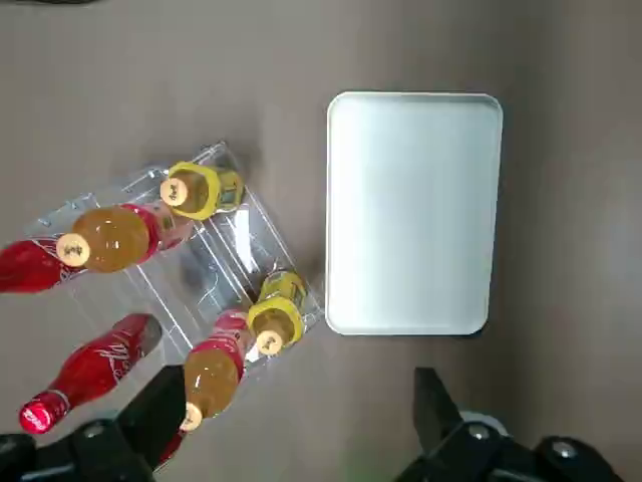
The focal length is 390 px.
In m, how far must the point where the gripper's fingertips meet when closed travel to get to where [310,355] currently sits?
0.521

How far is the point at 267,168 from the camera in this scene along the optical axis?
60.9 cm

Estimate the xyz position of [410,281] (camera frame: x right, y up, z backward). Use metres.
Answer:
(0.144, -0.057, -0.637)

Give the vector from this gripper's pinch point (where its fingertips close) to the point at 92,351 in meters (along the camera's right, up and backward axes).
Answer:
(-0.215, -0.052, -0.219)

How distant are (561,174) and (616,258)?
171 mm

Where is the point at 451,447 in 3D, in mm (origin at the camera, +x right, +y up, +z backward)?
(30, -47, -90)

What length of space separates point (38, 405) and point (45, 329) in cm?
40.9

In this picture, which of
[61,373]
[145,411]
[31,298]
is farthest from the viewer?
[31,298]

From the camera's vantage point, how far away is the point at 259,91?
589mm

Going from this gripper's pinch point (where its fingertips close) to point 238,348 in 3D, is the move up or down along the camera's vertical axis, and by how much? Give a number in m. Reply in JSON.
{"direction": "down", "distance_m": 0.069}

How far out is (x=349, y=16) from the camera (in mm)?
572

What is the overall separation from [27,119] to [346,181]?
0.500m

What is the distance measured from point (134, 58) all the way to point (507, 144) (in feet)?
1.912

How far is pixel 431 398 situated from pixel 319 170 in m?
0.523

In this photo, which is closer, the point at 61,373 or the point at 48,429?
the point at 48,429

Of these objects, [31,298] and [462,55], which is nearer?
[462,55]

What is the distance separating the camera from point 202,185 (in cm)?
42.9

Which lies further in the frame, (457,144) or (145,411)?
(457,144)

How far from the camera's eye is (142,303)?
0.641 m

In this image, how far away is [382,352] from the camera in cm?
65.8

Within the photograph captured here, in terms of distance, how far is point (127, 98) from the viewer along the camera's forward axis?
0.589 metres

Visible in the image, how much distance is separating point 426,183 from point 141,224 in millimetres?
417

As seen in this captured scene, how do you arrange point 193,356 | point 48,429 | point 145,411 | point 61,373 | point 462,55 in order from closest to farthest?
1. point 145,411
2. point 48,429
3. point 61,373
4. point 193,356
5. point 462,55

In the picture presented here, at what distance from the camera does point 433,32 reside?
575 millimetres

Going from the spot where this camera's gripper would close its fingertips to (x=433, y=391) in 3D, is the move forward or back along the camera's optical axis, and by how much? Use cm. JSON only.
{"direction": "back", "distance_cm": 3.7}

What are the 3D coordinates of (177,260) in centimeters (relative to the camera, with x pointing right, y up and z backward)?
(-23.7, -2.3, -63.1)

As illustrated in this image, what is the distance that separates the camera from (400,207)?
0.617m
